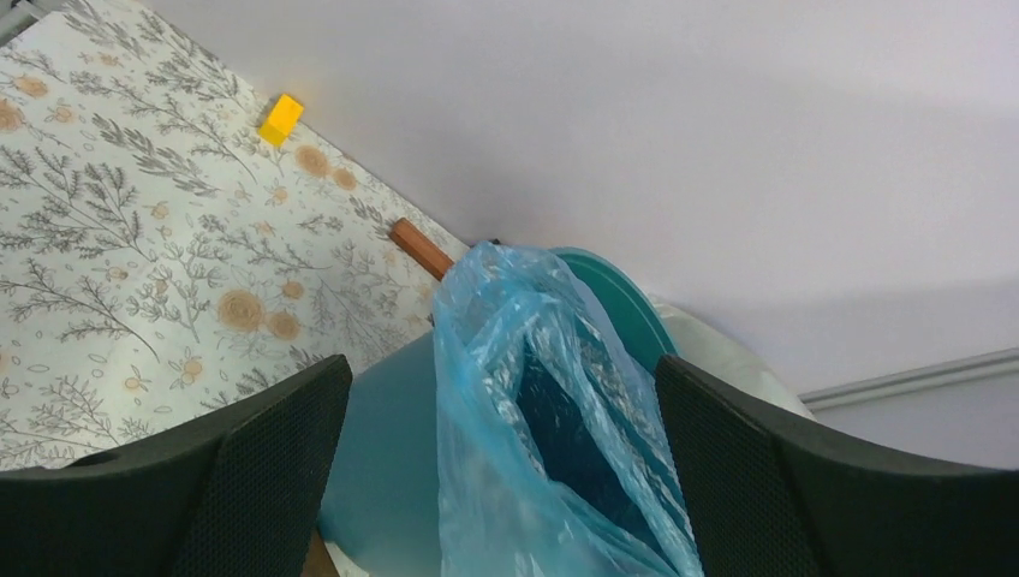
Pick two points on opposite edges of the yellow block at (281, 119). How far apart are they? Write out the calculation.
Physical size ≈ 5.5 cm
Edge pixels: (267, 141), (295, 100)
Apparent size = √((295 - 267)² + (141 - 100)²) = 50 px
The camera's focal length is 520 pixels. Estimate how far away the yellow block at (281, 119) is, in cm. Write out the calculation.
Distance from the camera = focal length · physical size / apparent size = 520 · 5.5 / 50 = 57.2 cm
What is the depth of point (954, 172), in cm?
54.8
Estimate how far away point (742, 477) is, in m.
0.09
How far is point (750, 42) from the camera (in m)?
0.46
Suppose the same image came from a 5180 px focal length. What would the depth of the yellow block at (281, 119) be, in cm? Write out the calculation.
Distance from the camera = focal length · physical size / apparent size = 5180 · 5.5 / 50 = 569.8 cm
